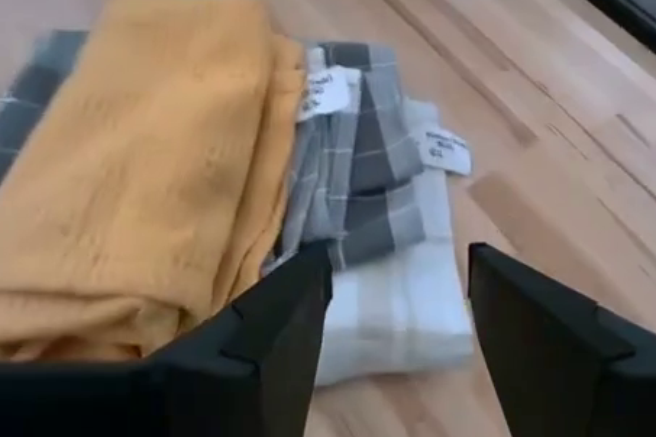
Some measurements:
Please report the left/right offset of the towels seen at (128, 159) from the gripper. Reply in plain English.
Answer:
Estimate: 0.130 m left.
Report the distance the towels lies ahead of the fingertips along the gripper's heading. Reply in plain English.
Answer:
0.137 m in the pointing direction.
